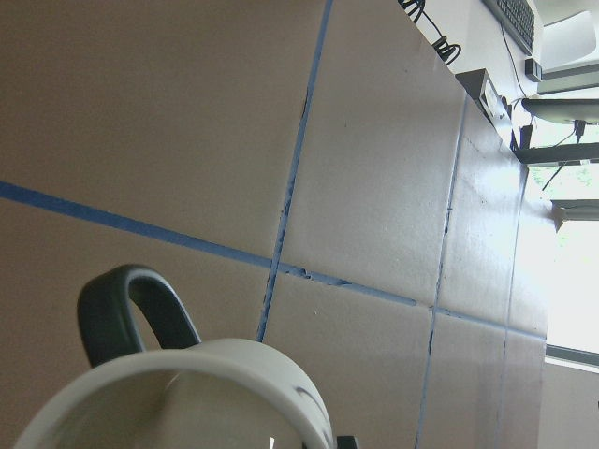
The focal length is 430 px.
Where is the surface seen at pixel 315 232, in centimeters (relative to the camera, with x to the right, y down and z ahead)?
(1.9, 0.7, 49.7)

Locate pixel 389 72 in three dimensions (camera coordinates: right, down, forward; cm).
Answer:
(12.5, -21.3, 60.0)

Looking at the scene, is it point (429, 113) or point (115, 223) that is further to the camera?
point (429, 113)

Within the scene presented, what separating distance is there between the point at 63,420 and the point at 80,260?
0.732 ft

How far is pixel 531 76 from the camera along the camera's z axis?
1.412 m

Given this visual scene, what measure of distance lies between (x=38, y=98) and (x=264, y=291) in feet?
0.840

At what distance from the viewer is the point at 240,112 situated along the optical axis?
0.409m

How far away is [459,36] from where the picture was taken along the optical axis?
1.027m

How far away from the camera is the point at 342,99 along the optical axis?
0.523 m

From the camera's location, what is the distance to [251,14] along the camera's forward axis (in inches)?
16.31

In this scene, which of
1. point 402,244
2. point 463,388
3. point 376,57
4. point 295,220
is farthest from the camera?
point 463,388

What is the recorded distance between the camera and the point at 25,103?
279 mm

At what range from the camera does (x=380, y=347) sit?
61.0 cm

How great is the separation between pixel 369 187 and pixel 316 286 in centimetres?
15.8

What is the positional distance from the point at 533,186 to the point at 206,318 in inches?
40.43

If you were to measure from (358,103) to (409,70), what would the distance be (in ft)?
0.474

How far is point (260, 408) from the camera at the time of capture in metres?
0.166

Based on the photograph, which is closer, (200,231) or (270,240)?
(200,231)

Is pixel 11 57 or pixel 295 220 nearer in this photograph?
pixel 11 57

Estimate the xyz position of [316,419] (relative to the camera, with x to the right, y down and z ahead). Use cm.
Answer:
(0.5, 6.0, 13.4)

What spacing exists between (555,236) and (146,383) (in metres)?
1.458

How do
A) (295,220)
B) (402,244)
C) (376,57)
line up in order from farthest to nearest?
(402,244) > (376,57) > (295,220)

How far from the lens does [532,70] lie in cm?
140.5
